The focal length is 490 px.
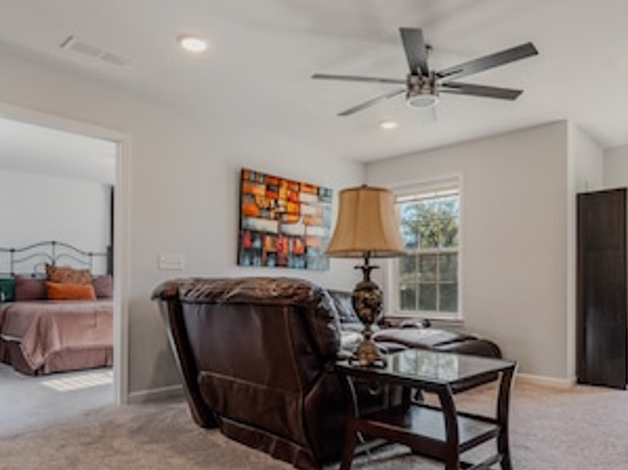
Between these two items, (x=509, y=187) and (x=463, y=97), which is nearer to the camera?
(x=463, y=97)

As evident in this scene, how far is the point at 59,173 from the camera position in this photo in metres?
7.14

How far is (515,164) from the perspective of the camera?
4713mm

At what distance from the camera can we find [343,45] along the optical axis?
3.21 metres

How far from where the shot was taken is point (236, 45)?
324cm

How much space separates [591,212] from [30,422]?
15.3ft

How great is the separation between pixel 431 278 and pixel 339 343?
11.3 feet

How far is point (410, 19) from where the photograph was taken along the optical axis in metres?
2.88

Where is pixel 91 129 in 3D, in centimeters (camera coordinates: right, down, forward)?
(-160, -73, 375)

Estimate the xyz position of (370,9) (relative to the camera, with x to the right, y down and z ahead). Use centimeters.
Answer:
(32, -118, 279)

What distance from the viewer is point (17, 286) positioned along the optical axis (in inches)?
245

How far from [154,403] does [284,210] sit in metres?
2.20

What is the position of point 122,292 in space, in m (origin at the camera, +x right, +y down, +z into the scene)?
(-1.43, 0.47, 3.73)

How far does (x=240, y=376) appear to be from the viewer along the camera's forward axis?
257 cm

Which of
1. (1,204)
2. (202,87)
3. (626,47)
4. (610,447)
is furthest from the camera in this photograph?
(1,204)

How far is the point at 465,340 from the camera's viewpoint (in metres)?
4.29

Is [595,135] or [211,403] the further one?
[595,135]

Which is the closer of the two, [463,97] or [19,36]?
[19,36]

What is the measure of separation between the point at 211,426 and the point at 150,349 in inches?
42.4

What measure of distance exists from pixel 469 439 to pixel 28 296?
6012mm

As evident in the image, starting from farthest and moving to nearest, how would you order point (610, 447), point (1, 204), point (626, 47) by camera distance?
point (1, 204) > point (626, 47) > point (610, 447)

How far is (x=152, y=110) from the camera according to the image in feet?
13.5

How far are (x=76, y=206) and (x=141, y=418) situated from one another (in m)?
5.18
